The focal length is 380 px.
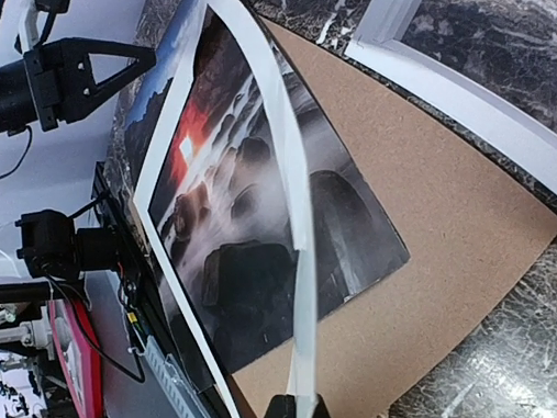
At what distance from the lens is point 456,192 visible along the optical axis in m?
0.168

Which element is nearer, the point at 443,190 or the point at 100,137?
the point at 443,190

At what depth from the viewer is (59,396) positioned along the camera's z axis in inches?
109.17

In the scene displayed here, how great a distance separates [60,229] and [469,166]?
47.3 centimetres

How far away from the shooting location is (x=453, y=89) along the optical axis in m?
0.155

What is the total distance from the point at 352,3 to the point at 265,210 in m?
0.155

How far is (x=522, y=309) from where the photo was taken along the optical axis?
14.2 centimetres

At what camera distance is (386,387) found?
0.194 m

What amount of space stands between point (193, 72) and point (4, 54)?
37.9 centimetres

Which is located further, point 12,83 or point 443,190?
point 12,83

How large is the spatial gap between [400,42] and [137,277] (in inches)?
16.14

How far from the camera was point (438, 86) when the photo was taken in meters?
0.161

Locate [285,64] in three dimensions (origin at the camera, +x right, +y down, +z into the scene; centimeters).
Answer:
(0.4, -10.3, 25.5)

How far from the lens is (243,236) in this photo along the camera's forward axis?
293 mm

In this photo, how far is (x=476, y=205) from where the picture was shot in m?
0.160

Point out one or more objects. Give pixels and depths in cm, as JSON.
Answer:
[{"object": "cardboard", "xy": [437, 239], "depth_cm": 17.5}]

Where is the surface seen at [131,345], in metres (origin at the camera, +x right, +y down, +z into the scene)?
(-0.217, 0.197, 0.498)

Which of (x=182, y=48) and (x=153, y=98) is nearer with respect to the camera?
(x=182, y=48)
